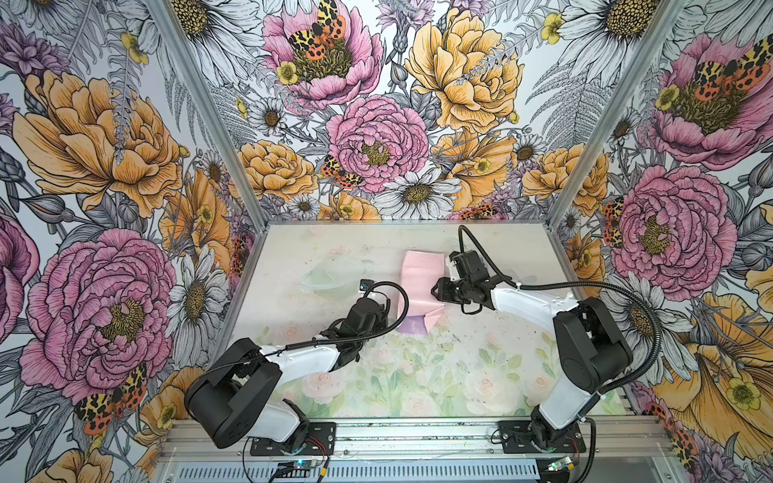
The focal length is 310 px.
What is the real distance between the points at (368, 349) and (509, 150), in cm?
80.6
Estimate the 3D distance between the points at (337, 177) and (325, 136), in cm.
16.3
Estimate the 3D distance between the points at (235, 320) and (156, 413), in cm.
30.1
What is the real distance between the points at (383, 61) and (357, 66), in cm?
7.3
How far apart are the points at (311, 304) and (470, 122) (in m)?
0.784
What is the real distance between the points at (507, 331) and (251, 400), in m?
0.752
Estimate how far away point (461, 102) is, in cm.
93.1
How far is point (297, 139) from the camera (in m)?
1.014
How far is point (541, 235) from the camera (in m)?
1.229
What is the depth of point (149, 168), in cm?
70.6
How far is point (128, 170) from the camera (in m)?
0.650
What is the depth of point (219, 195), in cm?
99.4
